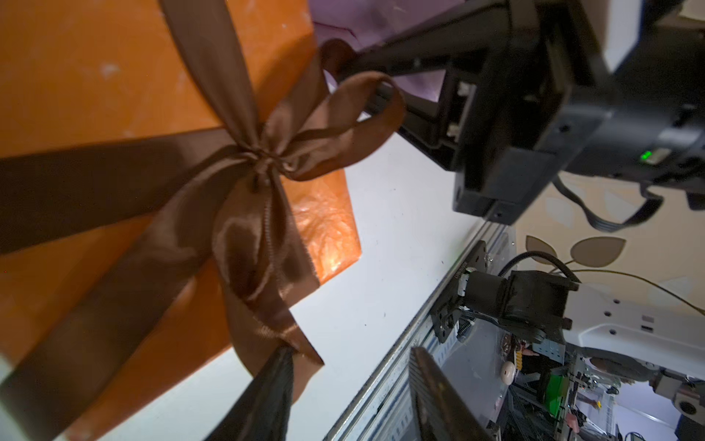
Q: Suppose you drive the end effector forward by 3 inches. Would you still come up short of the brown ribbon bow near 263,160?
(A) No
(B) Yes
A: A
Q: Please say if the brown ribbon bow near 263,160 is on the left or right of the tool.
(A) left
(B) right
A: A
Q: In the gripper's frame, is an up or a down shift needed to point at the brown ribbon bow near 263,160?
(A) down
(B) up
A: B
